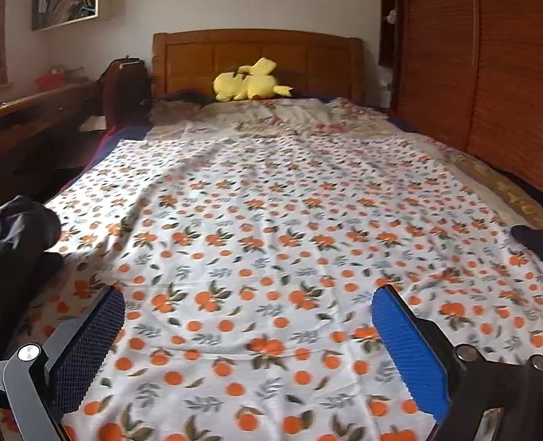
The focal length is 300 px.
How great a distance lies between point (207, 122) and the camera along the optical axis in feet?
4.936

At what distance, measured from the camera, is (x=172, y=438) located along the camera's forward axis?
0.229 metres

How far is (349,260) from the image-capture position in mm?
522

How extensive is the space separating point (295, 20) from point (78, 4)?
158.6 cm

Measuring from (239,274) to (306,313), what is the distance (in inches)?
5.17

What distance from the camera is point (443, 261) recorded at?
20.20 inches

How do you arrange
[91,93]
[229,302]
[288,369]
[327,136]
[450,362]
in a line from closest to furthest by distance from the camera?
1. [450,362]
2. [288,369]
3. [229,302]
4. [327,136]
5. [91,93]

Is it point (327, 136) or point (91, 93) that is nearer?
point (327, 136)

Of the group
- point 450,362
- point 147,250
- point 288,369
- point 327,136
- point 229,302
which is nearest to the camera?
point 450,362

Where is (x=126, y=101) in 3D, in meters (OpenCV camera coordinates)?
(-0.755, -0.621, 1.377)

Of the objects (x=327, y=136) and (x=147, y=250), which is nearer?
(x=147, y=250)

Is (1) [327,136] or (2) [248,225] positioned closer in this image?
(2) [248,225]

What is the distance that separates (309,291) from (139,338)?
25.4 centimetres

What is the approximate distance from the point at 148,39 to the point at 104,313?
89.90 inches

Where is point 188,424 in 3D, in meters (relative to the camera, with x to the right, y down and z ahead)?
(-0.077, 0.206, 0.246)

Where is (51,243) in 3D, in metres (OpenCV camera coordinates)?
(-0.364, 0.044, 0.409)

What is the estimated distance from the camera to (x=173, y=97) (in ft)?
5.755

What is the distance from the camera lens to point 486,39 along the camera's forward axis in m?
0.883

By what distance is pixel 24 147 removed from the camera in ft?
3.584

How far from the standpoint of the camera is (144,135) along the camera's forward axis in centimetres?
126.4

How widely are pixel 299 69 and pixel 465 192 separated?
1569 mm

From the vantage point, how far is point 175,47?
5.828 feet

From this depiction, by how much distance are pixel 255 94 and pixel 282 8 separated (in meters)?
0.756
